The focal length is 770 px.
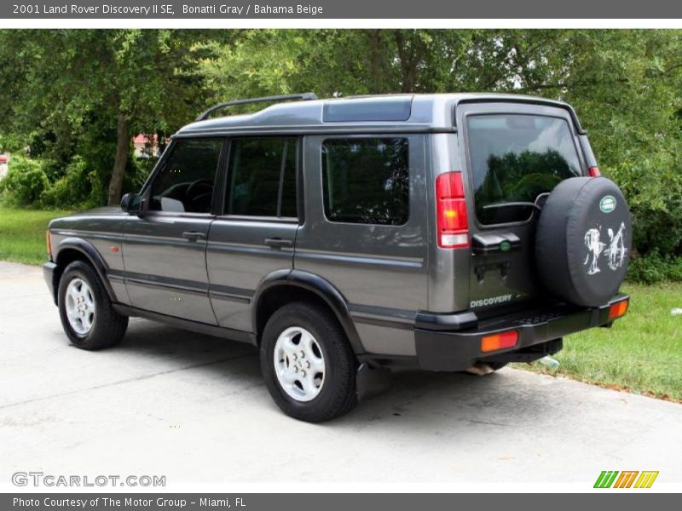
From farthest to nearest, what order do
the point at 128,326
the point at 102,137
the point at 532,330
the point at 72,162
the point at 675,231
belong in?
the point at 72,162 → the point at 102,137 → the point at 675,231 → the point at 128,326 → the point at 532,330

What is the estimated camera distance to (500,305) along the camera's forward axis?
452 centimetres

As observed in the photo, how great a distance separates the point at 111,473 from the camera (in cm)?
418

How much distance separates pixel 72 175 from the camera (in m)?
28.6

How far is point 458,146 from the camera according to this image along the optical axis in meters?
4.31

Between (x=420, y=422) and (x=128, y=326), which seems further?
(x=128, y=326)

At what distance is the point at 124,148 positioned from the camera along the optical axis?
18.8 m

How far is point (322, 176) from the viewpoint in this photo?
4.84 meters

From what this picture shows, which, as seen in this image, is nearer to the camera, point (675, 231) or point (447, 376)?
point (447, 376)

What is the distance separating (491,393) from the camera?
5.52 m

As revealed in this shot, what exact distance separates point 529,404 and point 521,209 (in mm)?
1455

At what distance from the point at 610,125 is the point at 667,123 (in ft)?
3.12

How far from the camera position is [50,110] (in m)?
16.7

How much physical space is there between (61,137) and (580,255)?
18346 millimetres

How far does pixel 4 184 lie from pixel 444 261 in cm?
2992

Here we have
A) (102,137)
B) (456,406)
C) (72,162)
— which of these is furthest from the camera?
(72,162)

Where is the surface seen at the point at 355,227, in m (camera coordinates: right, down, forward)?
(0.08, -0.17, 4.59)

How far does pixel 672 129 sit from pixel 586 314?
6929 mm

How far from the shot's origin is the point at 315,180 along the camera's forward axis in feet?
16.0

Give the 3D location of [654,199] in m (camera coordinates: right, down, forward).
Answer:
(4.18, -0.75, 10.25)

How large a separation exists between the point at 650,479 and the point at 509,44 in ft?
26.1

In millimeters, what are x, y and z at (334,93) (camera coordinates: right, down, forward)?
(-93, -2375, 11227)

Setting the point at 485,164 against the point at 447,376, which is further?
the point at 447,376
